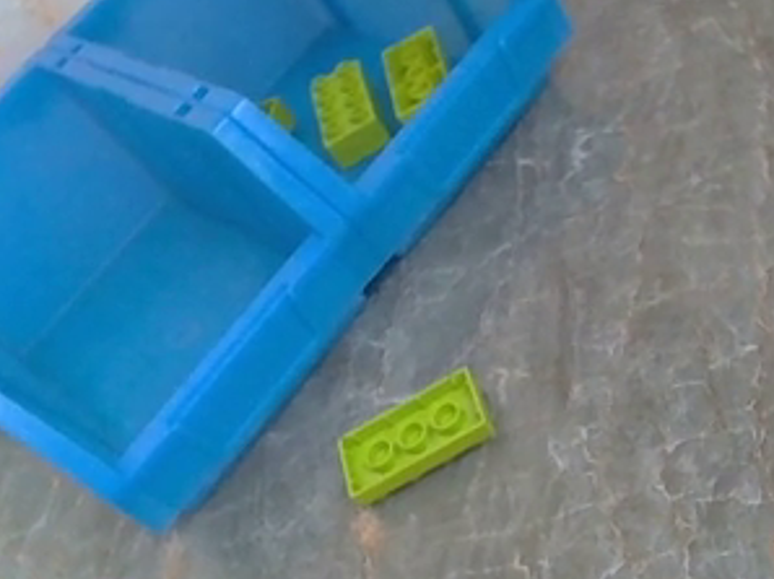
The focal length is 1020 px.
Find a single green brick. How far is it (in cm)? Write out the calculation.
Location: (414, 432)
Edges: (342, 477), (483, 399)
Size in pixels = √((483 - 342)² + (477 - 399)²) = 161 px
Physical size ≈ 6.8 cm
Distance = focal length × physical size / size in pixels = 1020 × 6.8 / 161 = 43.1 cm
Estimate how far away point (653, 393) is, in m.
0.40
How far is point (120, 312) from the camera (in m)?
0.57
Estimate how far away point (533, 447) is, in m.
0.40
